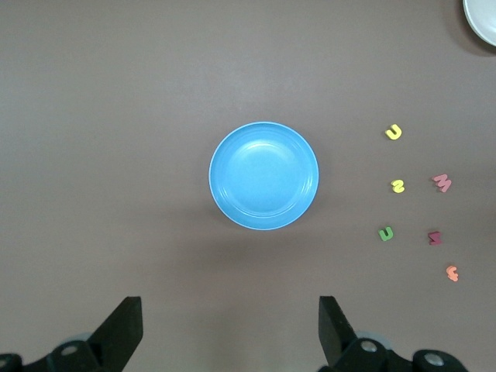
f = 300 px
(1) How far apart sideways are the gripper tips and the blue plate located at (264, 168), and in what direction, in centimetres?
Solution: Estimate: 4 centimetres to the right.
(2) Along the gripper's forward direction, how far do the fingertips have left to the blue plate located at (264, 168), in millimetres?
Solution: Looks like 402 millimetres.
